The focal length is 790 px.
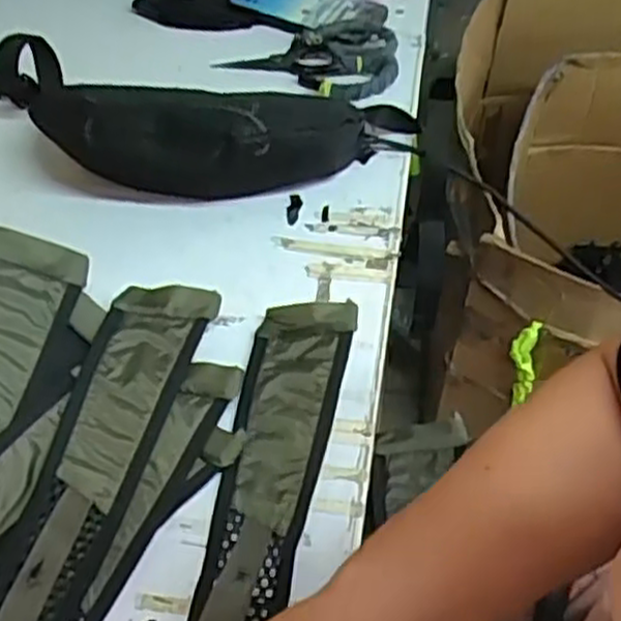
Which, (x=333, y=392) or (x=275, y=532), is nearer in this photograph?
(x=275, y=532)

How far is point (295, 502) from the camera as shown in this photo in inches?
19.92

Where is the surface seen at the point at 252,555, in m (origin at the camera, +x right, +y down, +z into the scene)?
(-0.036, 0.152, 0.487)

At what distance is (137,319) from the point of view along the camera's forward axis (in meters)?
0.577

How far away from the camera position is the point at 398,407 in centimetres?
148.3

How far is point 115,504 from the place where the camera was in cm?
49.9

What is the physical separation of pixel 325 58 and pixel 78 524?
521 mm

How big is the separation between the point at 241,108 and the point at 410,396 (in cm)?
91.0

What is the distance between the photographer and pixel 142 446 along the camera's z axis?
0.521m

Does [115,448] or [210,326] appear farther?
[210,326]

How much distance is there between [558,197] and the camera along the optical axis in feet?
4.641

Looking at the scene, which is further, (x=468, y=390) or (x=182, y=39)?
(x=468, y=390)

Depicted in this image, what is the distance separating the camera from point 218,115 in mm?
654

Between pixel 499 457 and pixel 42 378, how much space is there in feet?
1.034

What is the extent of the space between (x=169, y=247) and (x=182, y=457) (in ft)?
0.688

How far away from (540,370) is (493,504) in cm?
62.3

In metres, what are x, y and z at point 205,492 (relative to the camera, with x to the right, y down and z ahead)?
(-0.069, 0.119, 0.514)

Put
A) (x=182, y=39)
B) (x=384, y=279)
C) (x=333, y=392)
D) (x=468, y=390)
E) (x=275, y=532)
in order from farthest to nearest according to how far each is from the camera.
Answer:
1. (x=468, y=390)
2. (x=182, y=39)
3. (x=384, y=279)
4. (x=333, y=392)
5. (x=275, y=532)

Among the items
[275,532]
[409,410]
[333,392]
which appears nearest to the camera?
[275,532]

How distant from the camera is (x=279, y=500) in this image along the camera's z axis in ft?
1.657

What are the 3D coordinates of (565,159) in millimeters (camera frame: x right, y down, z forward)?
(430, -254, 1355)

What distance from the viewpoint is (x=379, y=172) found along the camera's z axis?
71.3cm

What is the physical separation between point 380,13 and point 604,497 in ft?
2.041
